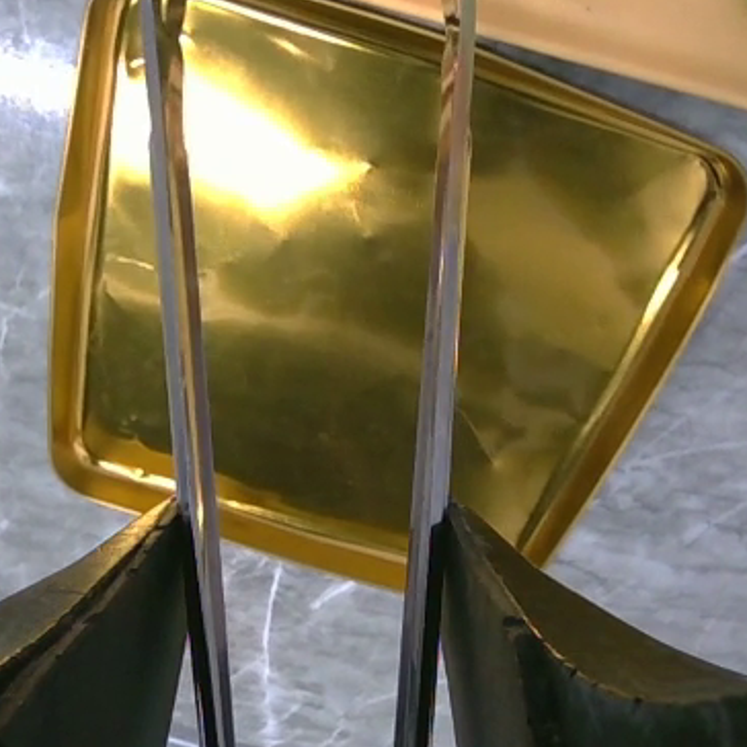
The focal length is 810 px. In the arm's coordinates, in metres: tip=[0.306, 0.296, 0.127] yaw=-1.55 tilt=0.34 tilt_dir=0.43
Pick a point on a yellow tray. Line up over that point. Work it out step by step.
Yellow tray: pixel (606, 216)
Where the gripper would land: (379, 283)
Offset right in the picture ≈ 0.062 m
Offset up in the picture ≈ 0.024 m
Picture right, in the arm's axes = (cos(yaw), sin(yaw)) = (cos(-1.55), sin(-1.55)) = (0.021, -1.000)
Picture up, in the arm's axes = (-sin(yaw), cos(yaw)) = (1.000, 0.021)
Move = offset right × picture right + offset up × picture up = 0.062 × (0.021, -1.000) + 0.024 × (1.000, 0.021) = (0.025, -0.061) m
Goal = tip + move = (0.306, 0.296) + (0.025, -0.061) = (0.331, 0.235) m
Distance to move = √(0.025² + (-0.061)²) = 0.066 m
Lined up to begin with (within 0.02 m)? 0.066 ≥ 0.02, so no
